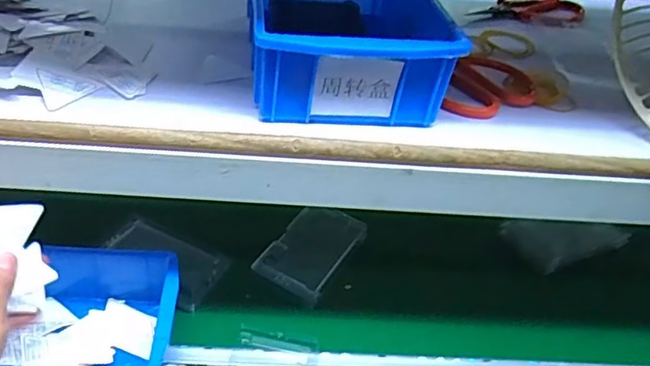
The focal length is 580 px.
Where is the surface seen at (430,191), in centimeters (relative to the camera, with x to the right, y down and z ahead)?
(7.5, 0.6, 42.3)

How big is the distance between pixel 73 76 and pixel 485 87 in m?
0.300

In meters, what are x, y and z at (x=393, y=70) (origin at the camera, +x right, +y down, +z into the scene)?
(0.042, -0.071, 0.368)

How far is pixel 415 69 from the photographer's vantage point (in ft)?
1.203

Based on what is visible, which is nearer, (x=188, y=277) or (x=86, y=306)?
(x=86, y=306)

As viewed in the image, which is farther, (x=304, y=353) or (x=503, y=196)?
(x=304, y=353)

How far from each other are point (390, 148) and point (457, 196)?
0.072 m

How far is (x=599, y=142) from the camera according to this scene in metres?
0.461

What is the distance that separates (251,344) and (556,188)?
27.9cm

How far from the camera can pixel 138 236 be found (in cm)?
59.6

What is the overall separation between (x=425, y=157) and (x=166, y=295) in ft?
0.782

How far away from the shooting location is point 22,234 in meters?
0.385

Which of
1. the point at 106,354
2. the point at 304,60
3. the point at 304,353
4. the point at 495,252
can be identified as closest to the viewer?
the point at 304,60

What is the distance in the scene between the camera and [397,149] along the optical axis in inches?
15.14

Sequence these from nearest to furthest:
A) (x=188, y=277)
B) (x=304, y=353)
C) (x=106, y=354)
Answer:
(x=106, y=354) → (x=304, y=353) → (x=188, y=277)

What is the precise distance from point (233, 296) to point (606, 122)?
13.75 inches

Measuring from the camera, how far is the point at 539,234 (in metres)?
0.632

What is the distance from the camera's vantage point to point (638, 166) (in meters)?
0.404

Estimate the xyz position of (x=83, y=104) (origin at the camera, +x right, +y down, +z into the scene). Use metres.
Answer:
(-0.160, -0.053, 0.370)

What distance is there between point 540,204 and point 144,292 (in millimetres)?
340

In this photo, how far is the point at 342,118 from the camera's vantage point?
1.279 ft

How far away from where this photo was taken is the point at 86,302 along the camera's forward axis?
51.1 centimetres

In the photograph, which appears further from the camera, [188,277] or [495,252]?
[495,252]
